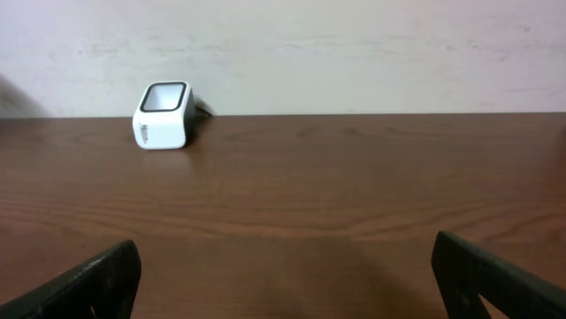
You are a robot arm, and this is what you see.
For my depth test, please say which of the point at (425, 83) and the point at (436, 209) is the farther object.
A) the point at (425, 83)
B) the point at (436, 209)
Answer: A
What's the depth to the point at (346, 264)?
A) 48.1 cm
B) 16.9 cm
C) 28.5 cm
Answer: C
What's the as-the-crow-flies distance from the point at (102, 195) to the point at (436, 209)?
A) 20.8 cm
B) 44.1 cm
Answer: B
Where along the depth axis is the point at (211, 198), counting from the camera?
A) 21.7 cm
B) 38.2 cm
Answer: B
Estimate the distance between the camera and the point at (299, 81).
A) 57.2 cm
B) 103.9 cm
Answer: A
